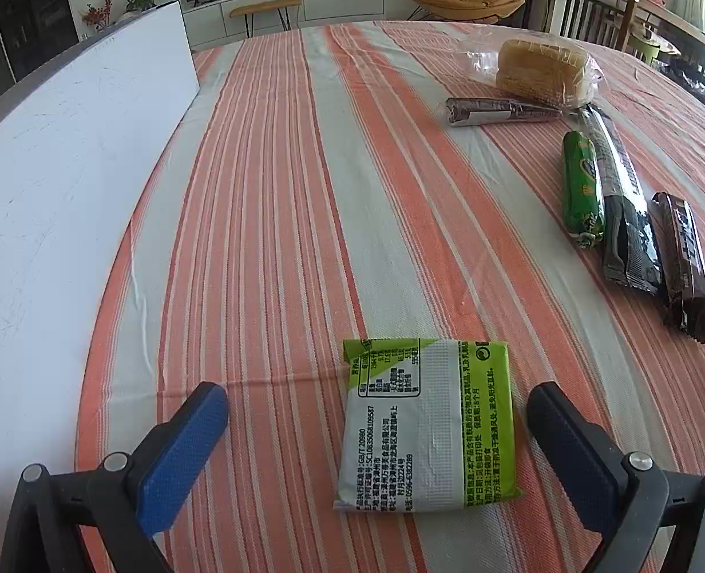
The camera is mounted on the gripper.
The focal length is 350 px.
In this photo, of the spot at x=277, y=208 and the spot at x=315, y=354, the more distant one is the spot at x=277, y=208.
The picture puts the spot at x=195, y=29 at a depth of 189 cm.
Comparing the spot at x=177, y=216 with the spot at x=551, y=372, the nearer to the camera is the spot at x=551, y=372.
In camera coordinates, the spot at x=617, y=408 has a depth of 10 cm.
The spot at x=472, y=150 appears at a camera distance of 20 cm.
